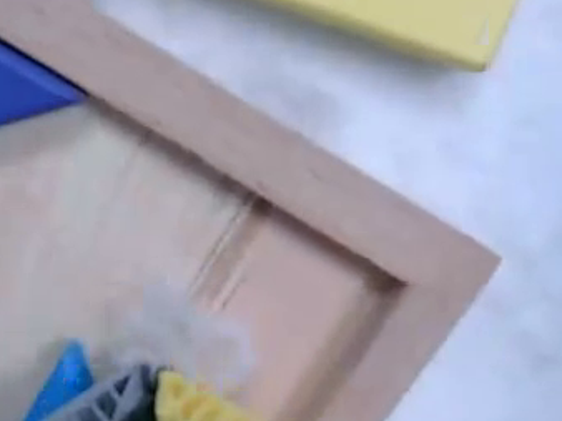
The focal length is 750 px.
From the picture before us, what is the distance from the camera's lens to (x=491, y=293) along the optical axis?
12.3 centimetres

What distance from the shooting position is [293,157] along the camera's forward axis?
0.353 ft

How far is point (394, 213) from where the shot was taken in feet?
0.363

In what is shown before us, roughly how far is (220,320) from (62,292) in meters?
0.026

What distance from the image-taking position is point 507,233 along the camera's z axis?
121mm

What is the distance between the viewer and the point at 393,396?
116mm

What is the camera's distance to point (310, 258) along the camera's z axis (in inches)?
4.67

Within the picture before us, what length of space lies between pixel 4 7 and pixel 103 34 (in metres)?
0.014

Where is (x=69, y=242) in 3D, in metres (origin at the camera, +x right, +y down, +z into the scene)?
(-0.034, 0.005, 0.118)

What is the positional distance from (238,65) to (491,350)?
0.061 meters

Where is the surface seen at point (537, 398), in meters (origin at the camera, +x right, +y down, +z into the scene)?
(0.042, 0.031, 0.127)

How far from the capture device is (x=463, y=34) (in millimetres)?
106

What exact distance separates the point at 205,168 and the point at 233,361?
0.104ft

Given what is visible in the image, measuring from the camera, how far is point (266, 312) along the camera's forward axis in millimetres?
120

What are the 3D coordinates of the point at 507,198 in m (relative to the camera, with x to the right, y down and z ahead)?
(0.034, -0.002, 0.120)

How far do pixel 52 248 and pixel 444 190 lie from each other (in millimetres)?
62

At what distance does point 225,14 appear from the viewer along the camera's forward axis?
0.113m

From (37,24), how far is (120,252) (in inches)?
1.45
